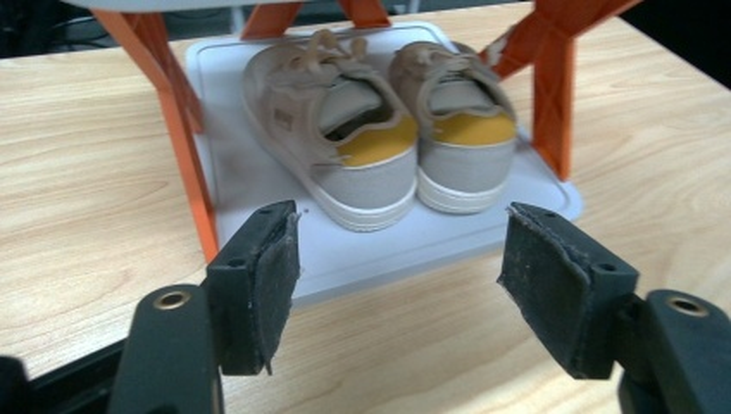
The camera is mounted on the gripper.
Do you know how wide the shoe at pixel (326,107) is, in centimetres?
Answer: 7.8
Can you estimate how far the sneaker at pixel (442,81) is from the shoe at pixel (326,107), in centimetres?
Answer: 7.0
